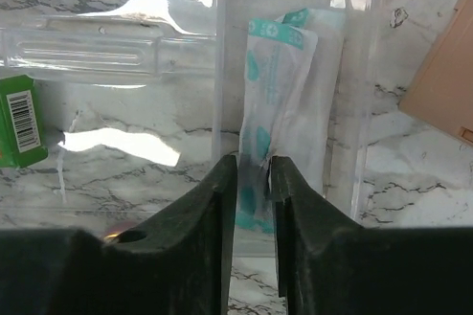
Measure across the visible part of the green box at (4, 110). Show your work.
Real size ≈ 3.2 cm
Edges: (3, 79), (7, 167)
Size in the image = √((7 - 3)² + (167 - 79)²) = 88 px
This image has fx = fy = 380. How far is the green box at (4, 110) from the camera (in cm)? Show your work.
Distance = focal length · real size / size in the image = 380 · 3.2 / 88 = 13.8 cm
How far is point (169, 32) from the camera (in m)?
0.152
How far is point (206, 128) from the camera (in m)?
0.163
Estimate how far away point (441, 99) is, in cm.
13.9
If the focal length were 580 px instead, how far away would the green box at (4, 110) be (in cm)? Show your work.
Distance = focal length · real size / size in the image = 580 · 3.2 / 88 = 21.1 cm
